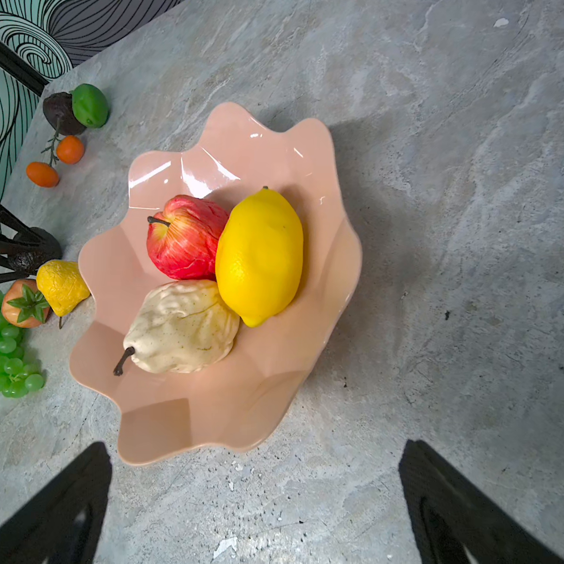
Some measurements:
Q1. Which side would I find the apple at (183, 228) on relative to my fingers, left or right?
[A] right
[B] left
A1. B

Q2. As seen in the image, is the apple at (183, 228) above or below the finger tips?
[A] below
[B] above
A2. B

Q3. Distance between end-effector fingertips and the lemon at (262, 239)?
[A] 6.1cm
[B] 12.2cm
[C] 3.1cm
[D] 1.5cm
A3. B

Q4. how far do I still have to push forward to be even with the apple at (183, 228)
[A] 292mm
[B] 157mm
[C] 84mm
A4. B

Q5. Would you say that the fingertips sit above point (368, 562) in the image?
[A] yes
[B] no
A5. A

